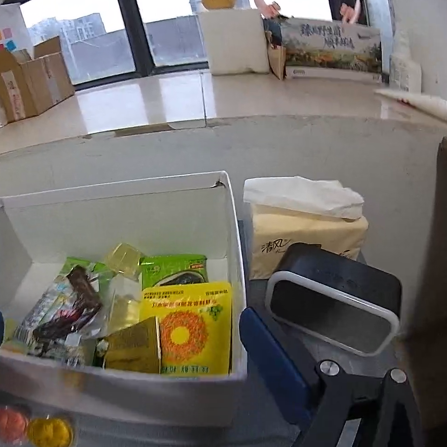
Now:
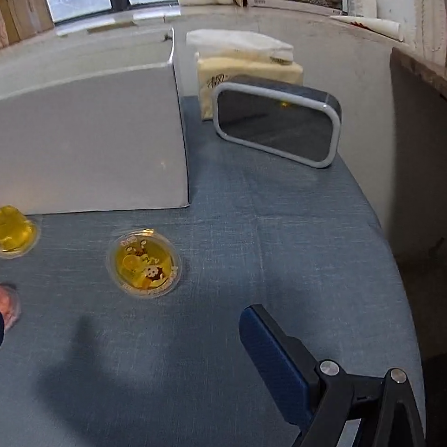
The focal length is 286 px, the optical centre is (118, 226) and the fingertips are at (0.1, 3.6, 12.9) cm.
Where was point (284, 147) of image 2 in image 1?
[336, 338]
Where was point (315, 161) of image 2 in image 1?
[366, 352]
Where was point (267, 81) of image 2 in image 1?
[330, 259]
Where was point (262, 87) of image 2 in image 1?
[327, 283]
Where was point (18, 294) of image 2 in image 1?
out of view
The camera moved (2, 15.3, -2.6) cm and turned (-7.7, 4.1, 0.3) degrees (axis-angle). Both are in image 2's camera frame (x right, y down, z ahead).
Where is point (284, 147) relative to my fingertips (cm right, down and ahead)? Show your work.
Match in image 1: (336, 338)
Lens distortion: too large to triangulate
Estimated depth: about 24.5 cm
Right of the camera: about 16.6 cm
Down from the camera: about -7.9 cm
Offset = (right, down, depth) - fingertips = (16.6, -7.9, 24.5) - (0.1, 3.6, 12.9) = (16.5, -11.5, 11.6) cm
Is that point where the fingertips would close? no
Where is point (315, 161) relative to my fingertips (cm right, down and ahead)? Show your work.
Match in image 1: (366, 352)
Lens distortion: too large to triangulate
Estimated depth: about 22.7 cm
Right of the camera: about 19.3 cm
Down from the camera: about -6.4 cm
Offset = (right, down, depth) - fingertips = (19.3, -6.4, 22.7) - (0.1, 3.6, 12.9) = (19.2, -10.0, 9.8) cm
Is that point where the fingertips would close? no
